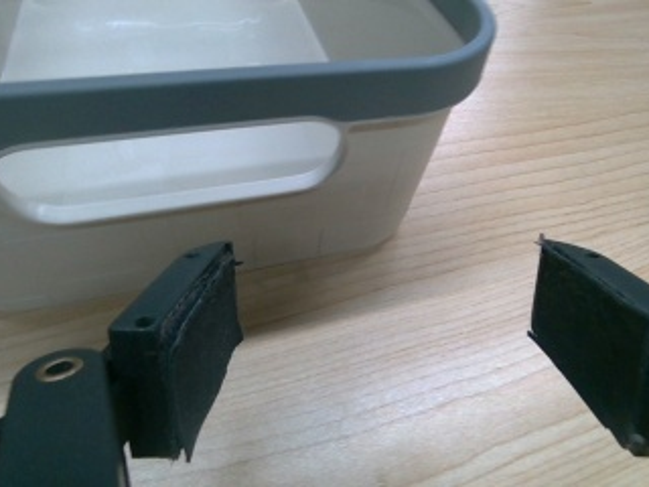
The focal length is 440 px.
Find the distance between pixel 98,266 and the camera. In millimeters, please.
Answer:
141 millimeters.
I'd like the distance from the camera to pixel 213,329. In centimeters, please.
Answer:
8.5 centimeters.
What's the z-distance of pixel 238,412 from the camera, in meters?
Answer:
0.138 meters.
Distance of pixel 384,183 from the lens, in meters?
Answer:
0.148 meters.
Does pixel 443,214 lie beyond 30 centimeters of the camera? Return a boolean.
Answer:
False
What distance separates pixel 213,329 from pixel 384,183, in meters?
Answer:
0.084 meters.
